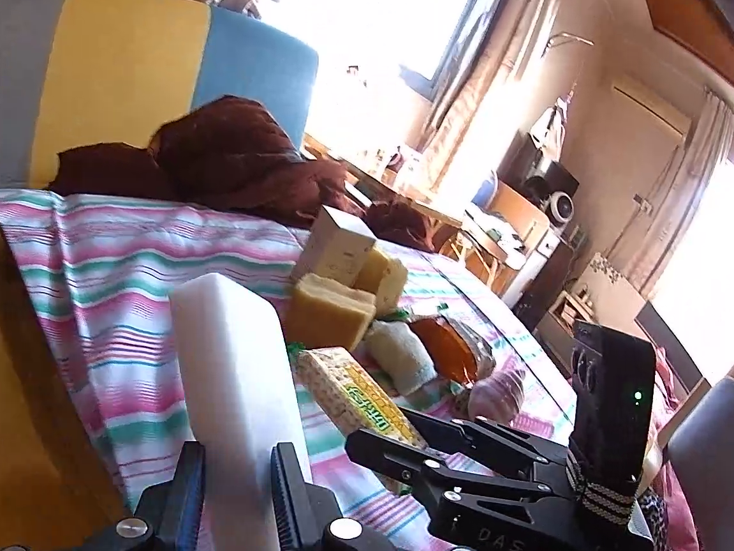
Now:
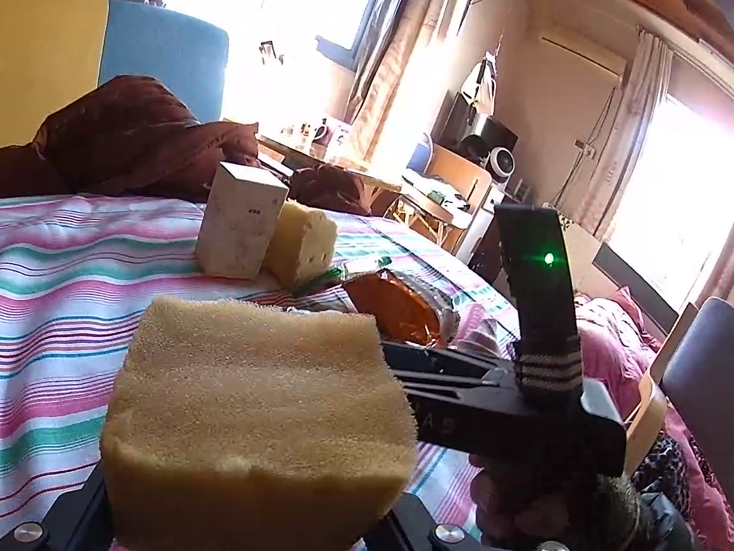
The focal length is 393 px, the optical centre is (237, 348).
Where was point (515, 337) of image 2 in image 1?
[543, 385]
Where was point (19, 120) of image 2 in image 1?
[117, 112]
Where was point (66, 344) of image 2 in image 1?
hidden
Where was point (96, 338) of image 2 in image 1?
hidden
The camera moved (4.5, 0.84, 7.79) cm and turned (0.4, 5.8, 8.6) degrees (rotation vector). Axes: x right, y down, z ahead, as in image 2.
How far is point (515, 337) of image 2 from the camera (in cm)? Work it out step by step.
Match in image 1: (543, 385)
Lens distortion: too large to triangulate
Depth ≈ 49.9 cm
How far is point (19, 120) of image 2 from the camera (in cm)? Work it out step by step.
Match in image 1: (117, 112)
Lens distortion: too large to triangulate
Depth ≈ 68.4 cm
